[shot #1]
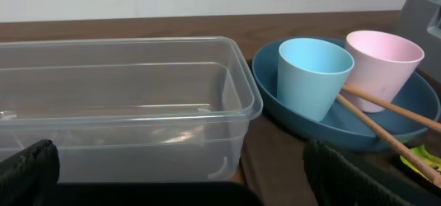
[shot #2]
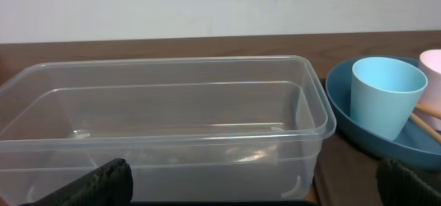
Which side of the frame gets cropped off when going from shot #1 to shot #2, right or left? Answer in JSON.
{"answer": "right"}
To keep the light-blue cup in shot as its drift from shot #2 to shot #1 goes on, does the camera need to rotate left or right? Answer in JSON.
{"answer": "left"}
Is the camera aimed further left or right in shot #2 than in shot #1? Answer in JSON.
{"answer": "left"}
